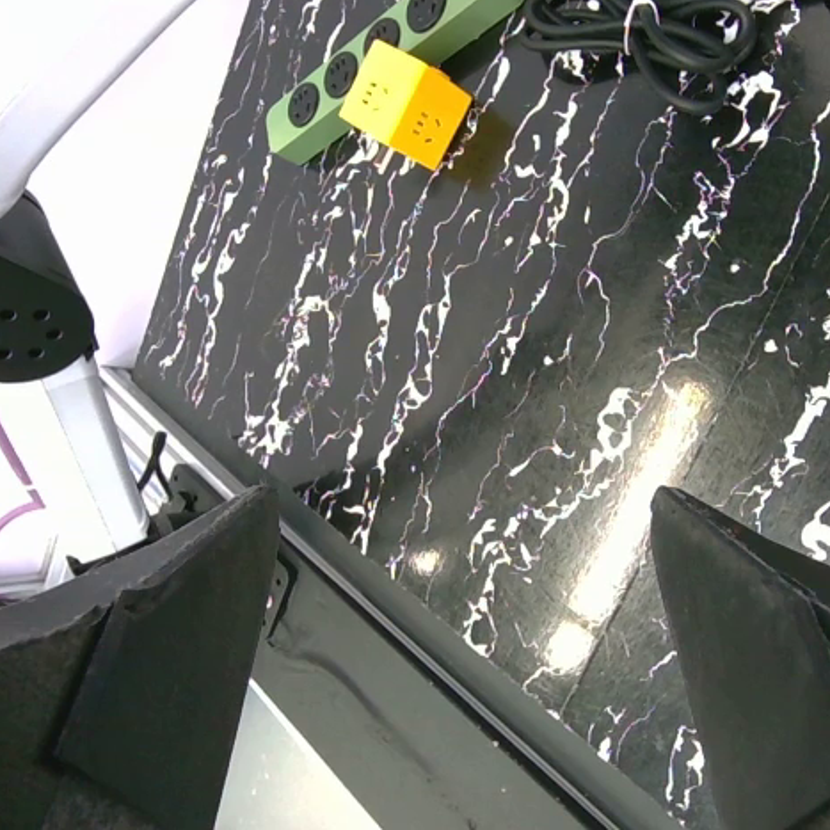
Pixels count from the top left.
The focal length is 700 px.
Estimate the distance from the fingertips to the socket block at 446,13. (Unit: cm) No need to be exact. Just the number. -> 45
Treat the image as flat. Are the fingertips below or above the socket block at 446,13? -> below
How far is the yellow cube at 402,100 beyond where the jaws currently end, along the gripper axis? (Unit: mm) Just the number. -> 378
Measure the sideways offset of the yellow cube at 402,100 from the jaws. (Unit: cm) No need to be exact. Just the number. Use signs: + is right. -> -4
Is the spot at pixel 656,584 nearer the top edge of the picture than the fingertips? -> no
